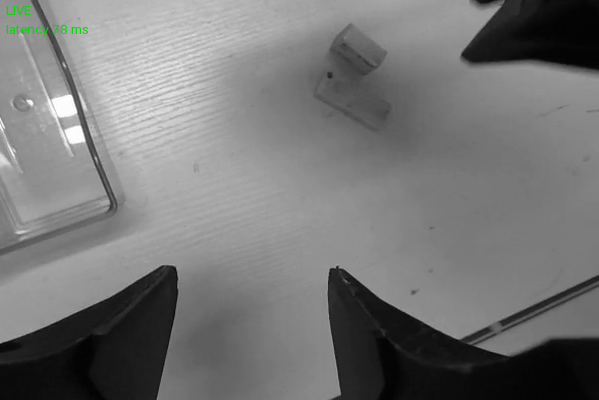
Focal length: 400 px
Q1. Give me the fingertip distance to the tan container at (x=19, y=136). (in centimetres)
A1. about 19.0 centimeters

